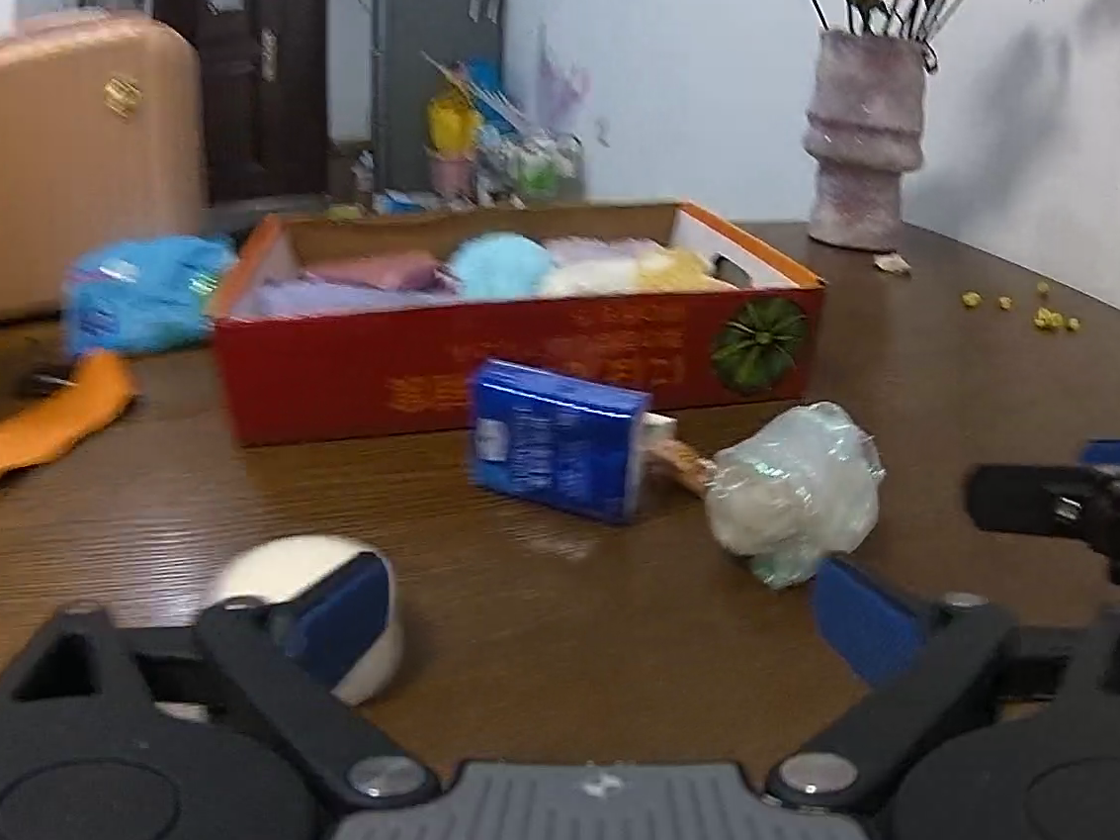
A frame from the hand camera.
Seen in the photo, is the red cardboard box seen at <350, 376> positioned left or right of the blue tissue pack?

Left

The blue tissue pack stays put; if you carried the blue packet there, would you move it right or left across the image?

Right

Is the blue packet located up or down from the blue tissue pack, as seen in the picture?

Up

